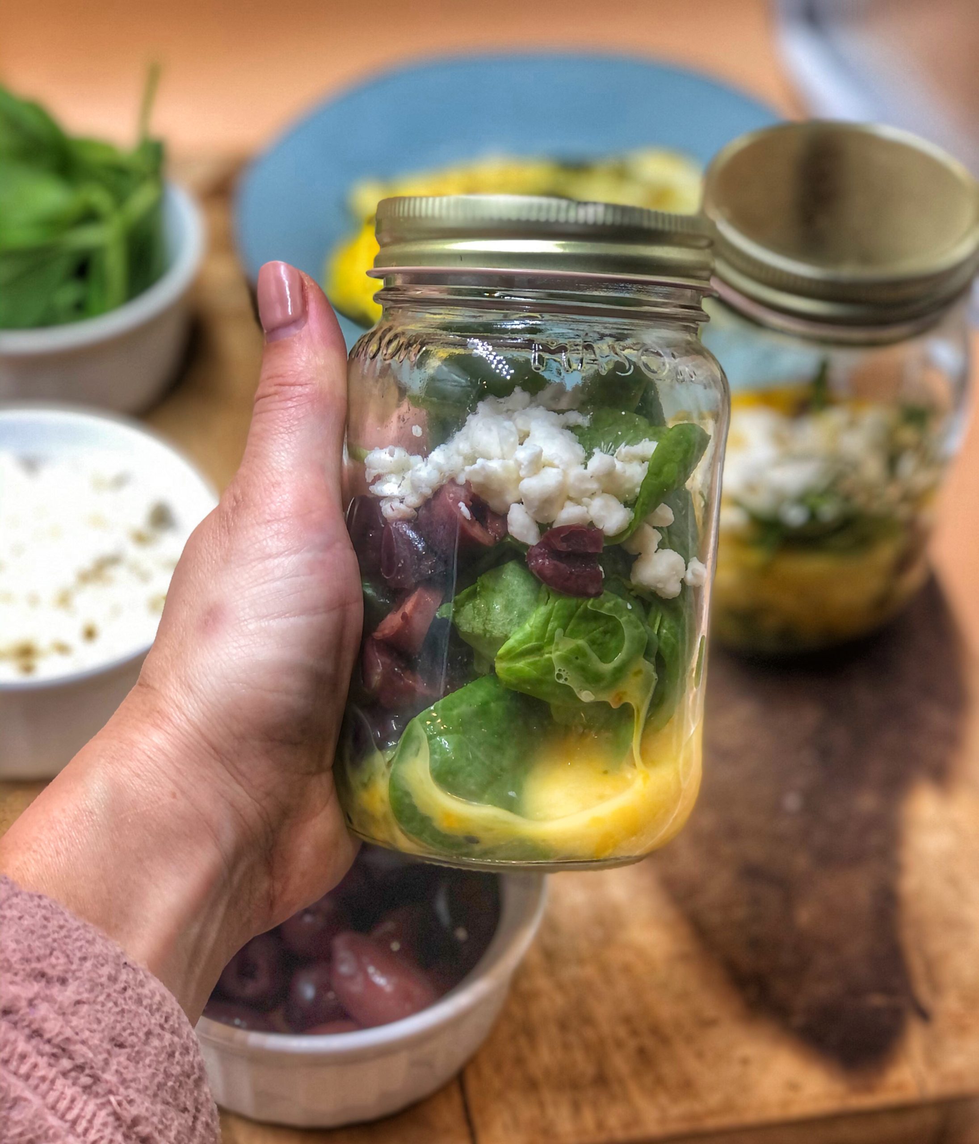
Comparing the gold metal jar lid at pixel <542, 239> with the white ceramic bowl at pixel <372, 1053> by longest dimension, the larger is the white ceramic bowl.
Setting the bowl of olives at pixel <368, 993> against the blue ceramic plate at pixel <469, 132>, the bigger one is the blue ceramic plate.
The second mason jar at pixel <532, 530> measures 7.9 centimetres across.
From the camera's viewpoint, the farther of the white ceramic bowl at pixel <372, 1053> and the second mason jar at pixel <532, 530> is the white ceramic bowl.
